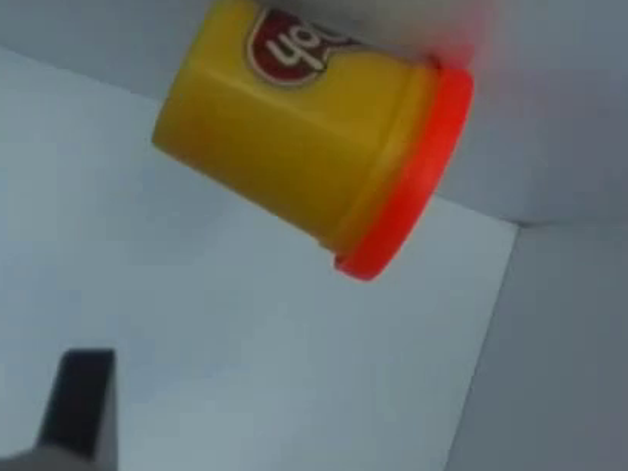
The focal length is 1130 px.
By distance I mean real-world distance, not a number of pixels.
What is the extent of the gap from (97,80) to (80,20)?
81 millimetres

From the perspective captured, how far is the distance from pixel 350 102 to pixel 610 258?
0.487 feet

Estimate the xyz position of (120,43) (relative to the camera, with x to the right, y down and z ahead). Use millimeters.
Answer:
(-55, -54, 315)

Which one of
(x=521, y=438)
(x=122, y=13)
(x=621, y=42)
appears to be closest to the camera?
(x=621, y=42)

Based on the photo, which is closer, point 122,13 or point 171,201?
point 122,13

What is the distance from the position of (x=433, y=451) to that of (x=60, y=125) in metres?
0.177

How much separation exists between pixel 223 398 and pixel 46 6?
0.158 metres

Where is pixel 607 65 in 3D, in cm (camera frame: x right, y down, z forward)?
(5.3, -3.1, 21.4)

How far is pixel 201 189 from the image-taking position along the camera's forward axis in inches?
15.46

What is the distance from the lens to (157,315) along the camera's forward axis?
0.390m

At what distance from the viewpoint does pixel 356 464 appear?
1.330 ft

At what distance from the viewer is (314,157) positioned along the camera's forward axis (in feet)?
0.754

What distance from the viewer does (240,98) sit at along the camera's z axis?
0.229m

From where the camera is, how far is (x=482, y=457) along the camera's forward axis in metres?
0.388

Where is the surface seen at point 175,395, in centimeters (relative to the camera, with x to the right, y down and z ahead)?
(-4.9, 5.6, 39.1)

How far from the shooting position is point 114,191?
1.267 ft

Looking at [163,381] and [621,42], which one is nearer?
[621,42]

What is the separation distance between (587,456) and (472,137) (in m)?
0.099

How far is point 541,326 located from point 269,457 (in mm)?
105

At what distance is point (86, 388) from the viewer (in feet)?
0.446

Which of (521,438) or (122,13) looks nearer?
(122,13)

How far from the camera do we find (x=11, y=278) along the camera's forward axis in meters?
0.379

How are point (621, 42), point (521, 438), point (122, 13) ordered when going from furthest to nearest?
point (521, 438) → point (122, 13) → point (621, 42)
